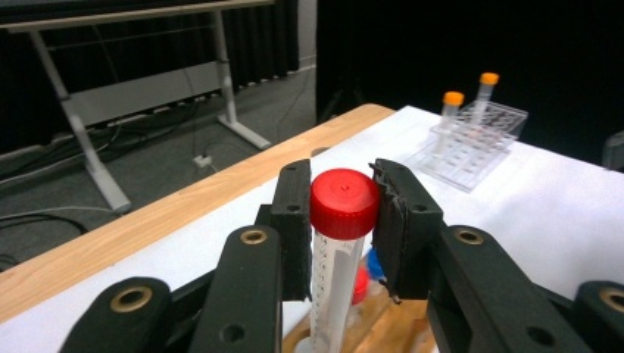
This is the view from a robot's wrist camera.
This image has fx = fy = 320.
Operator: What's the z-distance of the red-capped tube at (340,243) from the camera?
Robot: Around 8.8cm.
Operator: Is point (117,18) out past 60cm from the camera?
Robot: Yep.
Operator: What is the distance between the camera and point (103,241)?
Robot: Around 39.2cm.
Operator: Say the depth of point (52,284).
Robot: Around 34.0cm.
